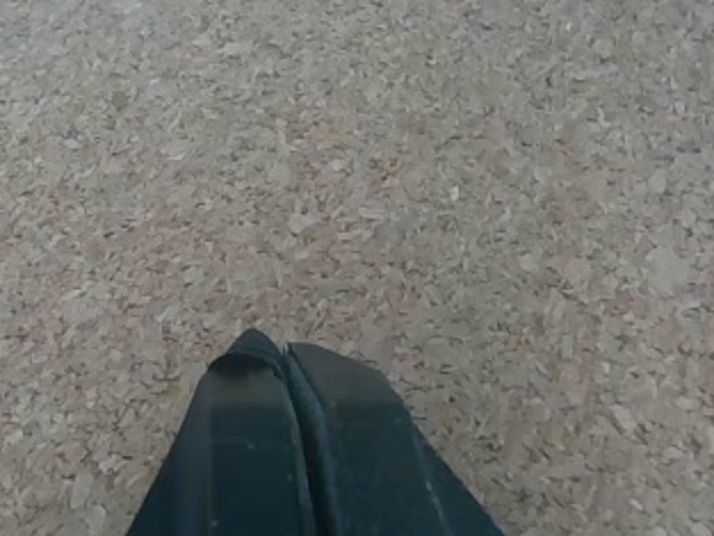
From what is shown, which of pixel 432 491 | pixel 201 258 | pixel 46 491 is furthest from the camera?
pixel 201 258

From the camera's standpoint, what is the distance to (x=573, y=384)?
0.11m

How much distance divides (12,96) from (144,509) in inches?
3.59

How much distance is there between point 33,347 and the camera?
0.364 feet

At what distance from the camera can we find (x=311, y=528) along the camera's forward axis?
0.224 ft

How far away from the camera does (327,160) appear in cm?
13.4

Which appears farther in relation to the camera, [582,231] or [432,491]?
[582,231]

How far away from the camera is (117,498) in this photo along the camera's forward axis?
99mm

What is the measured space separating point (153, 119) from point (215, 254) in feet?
0.10

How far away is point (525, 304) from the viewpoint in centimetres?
11.9

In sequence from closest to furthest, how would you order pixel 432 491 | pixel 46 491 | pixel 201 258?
pixel 432 491, pixel 46 491, pixel 201 258

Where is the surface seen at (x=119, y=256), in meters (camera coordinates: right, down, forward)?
(-0.032, -0.002, 0.121)

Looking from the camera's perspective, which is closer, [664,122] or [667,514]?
[667,514]

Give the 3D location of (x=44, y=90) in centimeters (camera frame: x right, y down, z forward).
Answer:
(-5.1, -2.9, 14.3)

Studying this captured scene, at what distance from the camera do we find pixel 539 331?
11.6cm

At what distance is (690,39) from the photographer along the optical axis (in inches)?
6.06

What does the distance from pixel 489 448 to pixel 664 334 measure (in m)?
0.03

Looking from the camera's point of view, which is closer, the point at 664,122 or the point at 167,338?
the point at 167,338

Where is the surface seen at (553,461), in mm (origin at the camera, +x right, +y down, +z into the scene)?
(22, 22, 105)

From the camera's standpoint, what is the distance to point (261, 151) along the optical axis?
0.14 metres

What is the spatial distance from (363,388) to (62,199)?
0.06 m

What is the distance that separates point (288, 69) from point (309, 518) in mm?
94
